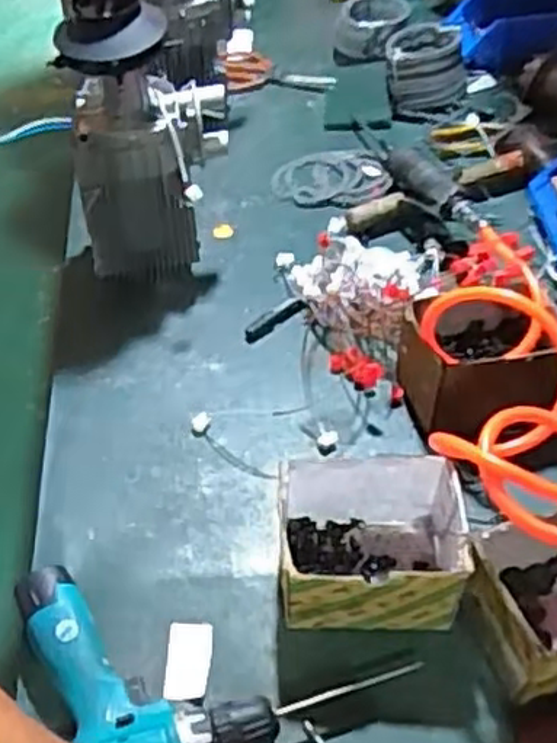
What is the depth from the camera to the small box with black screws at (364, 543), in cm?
74.6
